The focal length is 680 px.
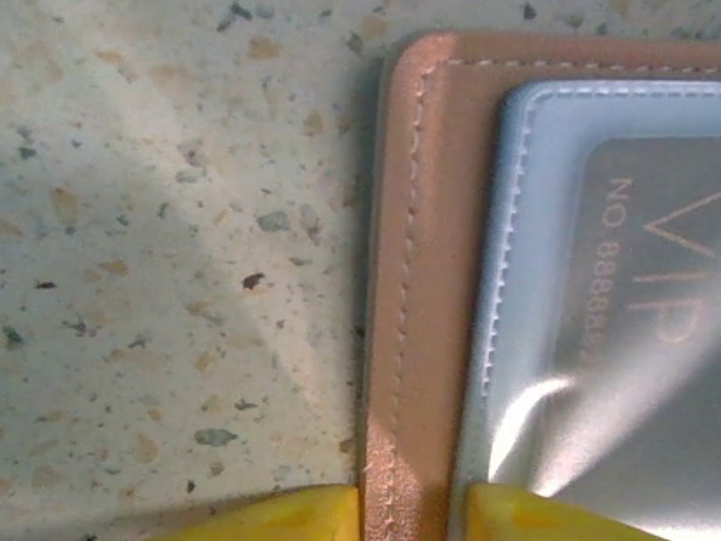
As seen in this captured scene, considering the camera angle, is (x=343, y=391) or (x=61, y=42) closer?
(x=61, y=42)

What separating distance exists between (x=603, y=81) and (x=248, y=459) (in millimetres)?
60

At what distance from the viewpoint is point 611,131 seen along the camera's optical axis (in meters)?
0.072

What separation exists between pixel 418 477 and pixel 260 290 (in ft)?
0.104

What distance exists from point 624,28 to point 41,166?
2.53 inches

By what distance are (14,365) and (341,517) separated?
3.9cm

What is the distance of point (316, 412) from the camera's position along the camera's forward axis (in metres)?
0.084

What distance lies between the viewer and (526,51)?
2.77 inches

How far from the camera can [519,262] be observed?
7.5 centimetres

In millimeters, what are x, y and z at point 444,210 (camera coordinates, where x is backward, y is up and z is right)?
(-73, 6, 9)

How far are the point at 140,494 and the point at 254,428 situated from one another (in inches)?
0.60

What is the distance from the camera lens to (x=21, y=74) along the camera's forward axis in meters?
0.063

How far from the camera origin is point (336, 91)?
7.1cm

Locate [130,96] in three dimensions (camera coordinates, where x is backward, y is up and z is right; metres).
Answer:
(-0.066, 0.017, -0.022)

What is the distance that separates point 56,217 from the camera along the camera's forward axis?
6.8 cm

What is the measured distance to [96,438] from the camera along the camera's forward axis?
7.8cm

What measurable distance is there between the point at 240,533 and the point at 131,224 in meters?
0.035

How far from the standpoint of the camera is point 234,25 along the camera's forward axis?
0.217ft

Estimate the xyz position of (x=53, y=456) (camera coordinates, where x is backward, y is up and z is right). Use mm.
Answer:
(-77, -21, -34)
